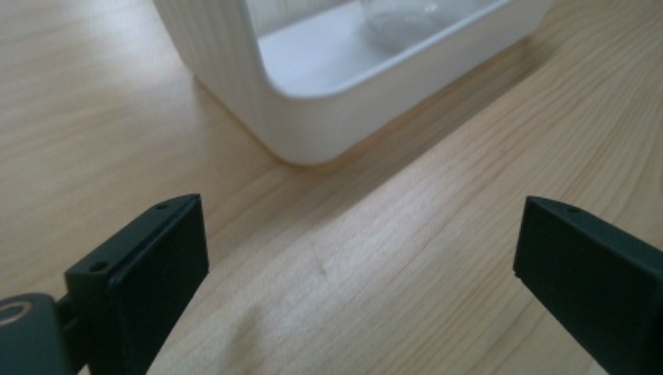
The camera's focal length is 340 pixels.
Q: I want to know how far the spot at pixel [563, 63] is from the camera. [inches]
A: It's about 8.8 in away.
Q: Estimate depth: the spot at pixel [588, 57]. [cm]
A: Estimated at 22.8 cm.
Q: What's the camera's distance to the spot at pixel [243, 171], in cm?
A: About 16.7 cm.
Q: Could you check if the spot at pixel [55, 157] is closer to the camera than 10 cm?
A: Nope
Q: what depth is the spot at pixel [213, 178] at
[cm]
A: Its depth is about 16.4 cm.
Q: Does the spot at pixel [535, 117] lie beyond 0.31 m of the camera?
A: Nope
